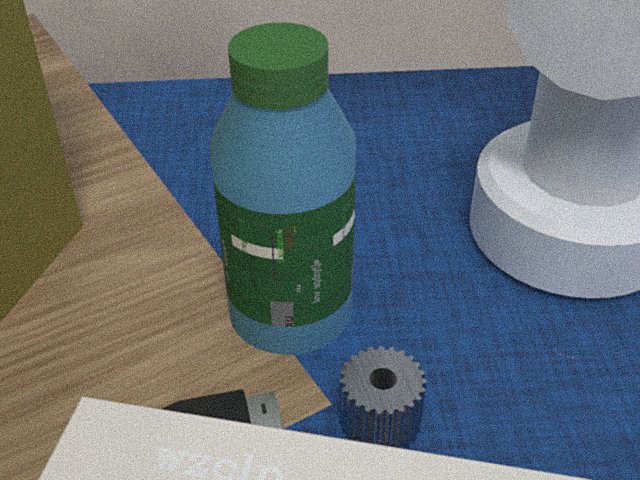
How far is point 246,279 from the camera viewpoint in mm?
275

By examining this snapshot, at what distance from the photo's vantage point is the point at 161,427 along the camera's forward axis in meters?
0.201

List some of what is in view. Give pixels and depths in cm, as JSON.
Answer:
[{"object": "bottle", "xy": [284, 192], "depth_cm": 24.5}]

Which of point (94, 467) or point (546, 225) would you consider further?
point (546, 225)

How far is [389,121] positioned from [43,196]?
179 mm

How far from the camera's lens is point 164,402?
27.8 centimetres

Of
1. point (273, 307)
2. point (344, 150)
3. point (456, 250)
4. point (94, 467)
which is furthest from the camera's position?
point (456, 250)

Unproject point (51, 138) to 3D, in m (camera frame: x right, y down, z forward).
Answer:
(-0.105, -0.040, 0.315)

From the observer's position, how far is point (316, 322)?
0.286 metres

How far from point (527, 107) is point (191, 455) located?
0.293 metres

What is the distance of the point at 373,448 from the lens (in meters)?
0.196

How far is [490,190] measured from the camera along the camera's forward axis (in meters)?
0.315

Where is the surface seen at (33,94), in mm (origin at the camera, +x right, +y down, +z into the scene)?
(-107, -54, 298)

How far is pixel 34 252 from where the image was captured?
12.58 inches

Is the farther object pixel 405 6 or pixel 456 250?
pixel 405 6

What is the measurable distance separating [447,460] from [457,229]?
16.7cm

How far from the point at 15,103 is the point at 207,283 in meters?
0.099

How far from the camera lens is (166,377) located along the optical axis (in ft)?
0.940
